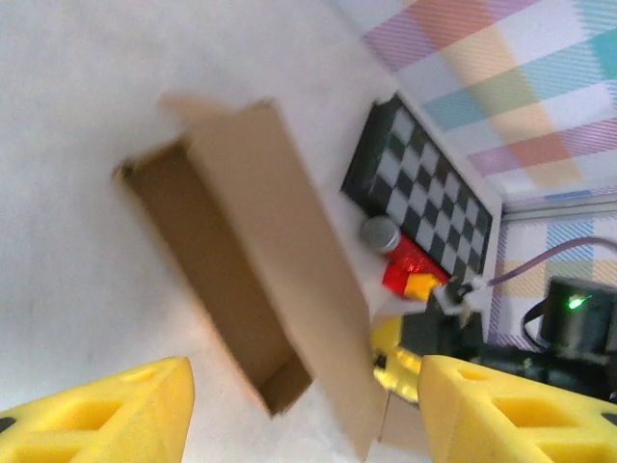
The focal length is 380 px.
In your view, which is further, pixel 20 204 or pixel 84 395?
pixel 20 204

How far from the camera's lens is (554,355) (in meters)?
0.321

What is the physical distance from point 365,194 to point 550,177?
518 millimetres

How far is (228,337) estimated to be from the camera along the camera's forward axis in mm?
395

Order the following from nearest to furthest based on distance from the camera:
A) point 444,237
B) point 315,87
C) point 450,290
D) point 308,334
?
point 308,334 < point 450,290 < point 315,87 < point 444,237

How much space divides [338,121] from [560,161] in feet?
1.631

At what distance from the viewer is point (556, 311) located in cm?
31.5

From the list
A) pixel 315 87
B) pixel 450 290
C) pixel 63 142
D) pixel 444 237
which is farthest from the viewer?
pixel 444 237

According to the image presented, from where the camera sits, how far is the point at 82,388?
0.239 ft

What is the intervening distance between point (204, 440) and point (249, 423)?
5.2 cm

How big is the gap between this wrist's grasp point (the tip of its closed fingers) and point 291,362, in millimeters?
357

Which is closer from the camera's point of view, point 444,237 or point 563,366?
point 563,366

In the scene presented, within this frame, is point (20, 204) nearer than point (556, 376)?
Yes

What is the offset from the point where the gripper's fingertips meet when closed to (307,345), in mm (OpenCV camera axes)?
(2, 50, 191)

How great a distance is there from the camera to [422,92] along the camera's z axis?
65.9 centimetres

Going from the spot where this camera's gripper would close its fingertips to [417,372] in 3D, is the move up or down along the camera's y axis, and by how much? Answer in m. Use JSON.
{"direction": "down", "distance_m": 0.091}

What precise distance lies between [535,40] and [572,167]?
0.332m

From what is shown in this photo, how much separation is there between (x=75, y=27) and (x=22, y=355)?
276 millimetres

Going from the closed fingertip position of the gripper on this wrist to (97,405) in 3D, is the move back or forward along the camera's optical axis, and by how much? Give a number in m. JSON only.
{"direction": "back", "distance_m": 0.023}

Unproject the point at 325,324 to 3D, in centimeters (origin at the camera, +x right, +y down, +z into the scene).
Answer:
(1.9, 7.6, 31.5)

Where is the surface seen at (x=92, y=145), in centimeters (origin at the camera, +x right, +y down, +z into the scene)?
(-18.4, -7.6, 32.8)

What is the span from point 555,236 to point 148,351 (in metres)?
0.884

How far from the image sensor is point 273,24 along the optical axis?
1.535 feet

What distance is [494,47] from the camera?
546 mm

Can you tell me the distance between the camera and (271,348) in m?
0.427

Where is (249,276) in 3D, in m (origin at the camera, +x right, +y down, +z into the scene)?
(-0.059, 0.048, 0.416)

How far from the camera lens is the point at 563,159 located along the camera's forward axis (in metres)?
0.725
